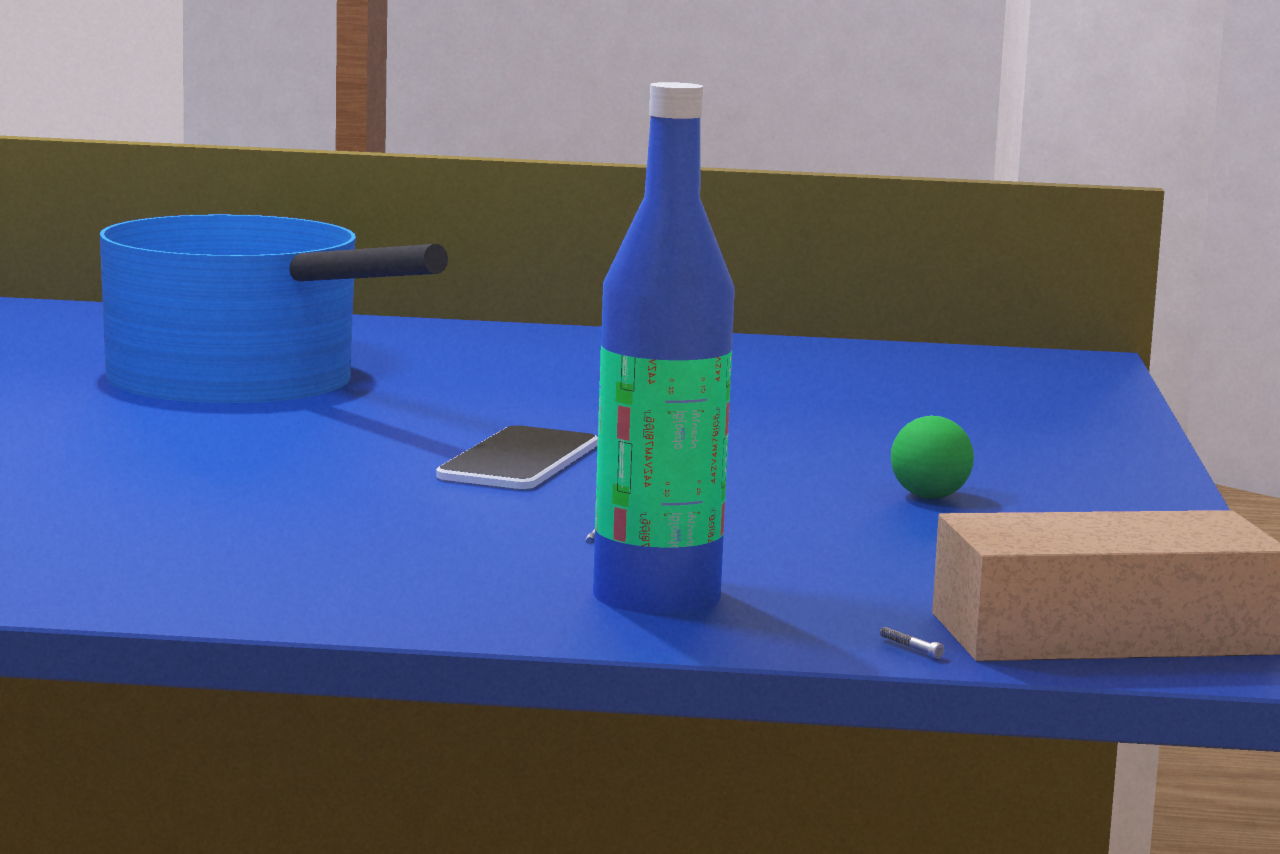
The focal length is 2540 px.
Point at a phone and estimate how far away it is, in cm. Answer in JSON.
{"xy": [517, 457], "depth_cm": 178.0}
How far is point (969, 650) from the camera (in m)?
1.414
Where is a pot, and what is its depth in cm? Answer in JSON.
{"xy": [237, 304], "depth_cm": 192.6}
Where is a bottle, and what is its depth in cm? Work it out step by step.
Location: (665, 384)
Endpoints: (654, 613), (677, 83)
Size in pixels = √((677 - 654)² + (613 - 83)²) = 530 px
Physical size ≈ 30.4 cm
Depth = focal length × physical size / size in pixels = 2540 × 30.4 / 530 = 145.7 cm
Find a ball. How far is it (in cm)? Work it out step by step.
Location: (932, 457)
Endpoints: (891, 457), (973, 457)
Size in pixels = 973 - 891 = 82 px
Physical size ≈ 5.5 cm
Depth = focal length × physical size / size in pixels = 2540 × 5.5 / 82 = 170.4 cm
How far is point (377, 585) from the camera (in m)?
1.502
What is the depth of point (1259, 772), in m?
3.469
